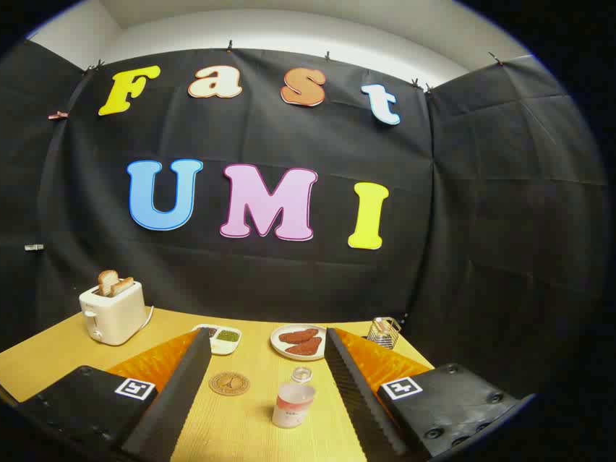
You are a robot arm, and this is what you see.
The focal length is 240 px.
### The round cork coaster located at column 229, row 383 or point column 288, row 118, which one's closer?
The round cork coaster located at column 229, row 383.

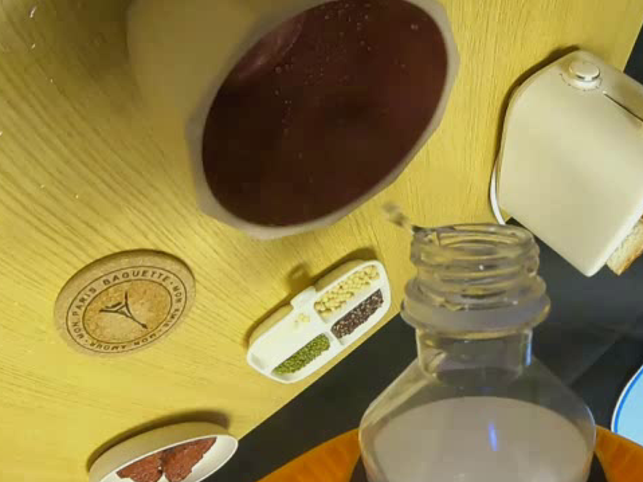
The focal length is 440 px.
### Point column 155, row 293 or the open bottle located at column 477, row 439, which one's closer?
The open bottle located at column 477, row 439.

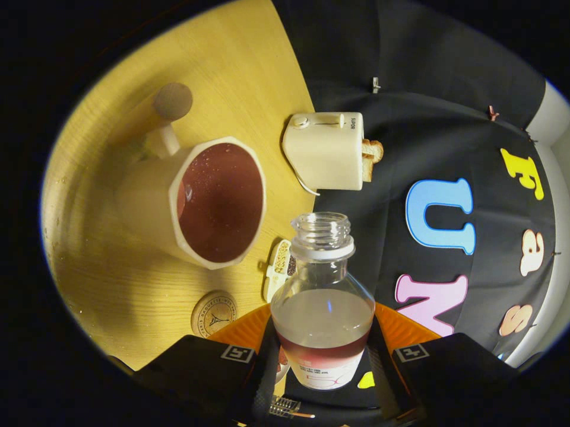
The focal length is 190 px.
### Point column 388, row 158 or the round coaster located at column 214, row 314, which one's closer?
The round coaster located at column 214, row 314.

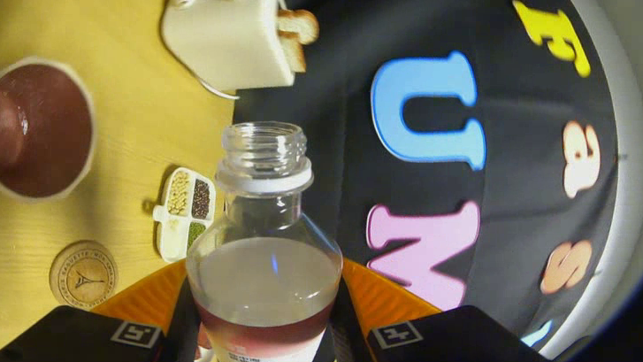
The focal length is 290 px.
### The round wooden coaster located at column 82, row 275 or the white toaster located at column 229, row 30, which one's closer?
The round wooden coaster.

